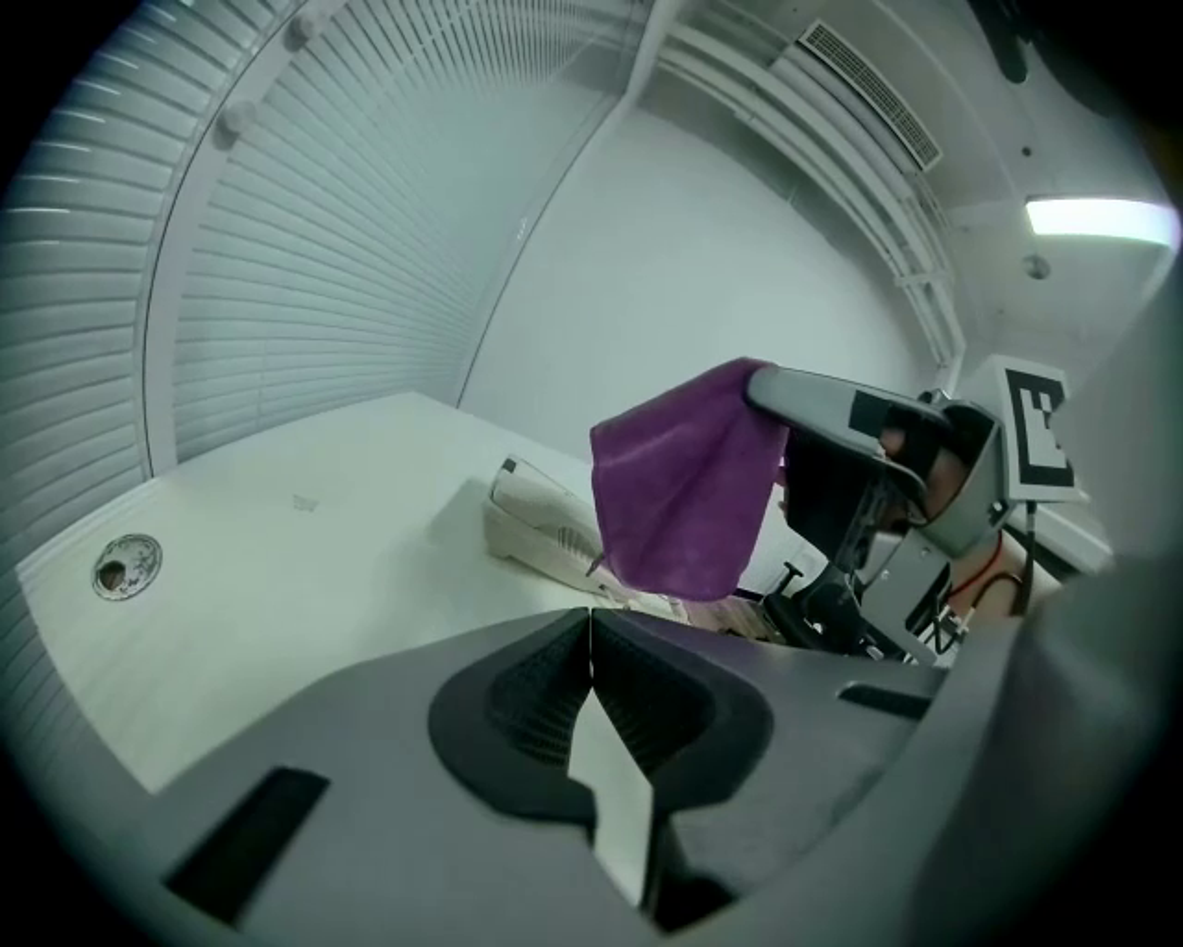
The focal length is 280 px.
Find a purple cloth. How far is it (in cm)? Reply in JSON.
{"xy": [684, 472], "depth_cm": 17.2}
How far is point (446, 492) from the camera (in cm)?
36.5
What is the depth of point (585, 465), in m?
0.788
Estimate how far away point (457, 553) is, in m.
0.278
